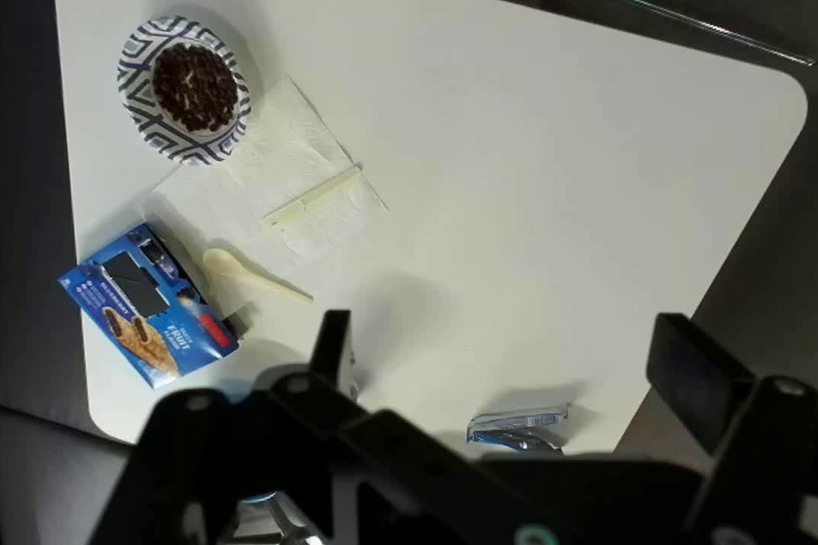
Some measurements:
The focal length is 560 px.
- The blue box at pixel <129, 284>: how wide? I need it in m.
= 0.195
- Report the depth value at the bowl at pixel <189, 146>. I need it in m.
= 0.601
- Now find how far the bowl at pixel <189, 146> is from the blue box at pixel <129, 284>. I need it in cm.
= 21.8
